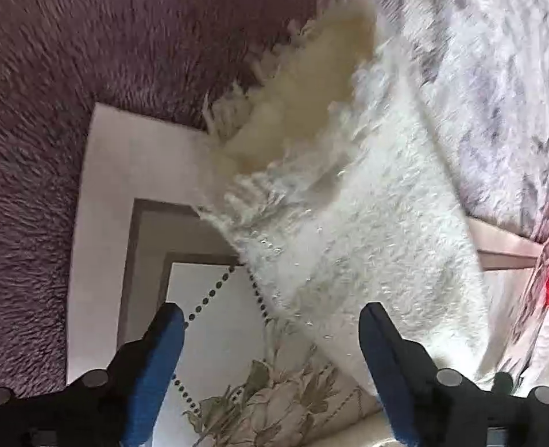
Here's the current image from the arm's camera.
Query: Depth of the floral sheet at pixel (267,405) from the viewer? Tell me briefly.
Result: About 21.0 centimetres.
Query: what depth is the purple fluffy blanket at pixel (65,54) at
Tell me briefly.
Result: Looks like 10.5 centimetres.
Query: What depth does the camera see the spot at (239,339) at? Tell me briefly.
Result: That's 18.8 centimetres.
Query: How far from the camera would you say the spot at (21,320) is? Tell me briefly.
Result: Somewhere near 11.9 centimetres.
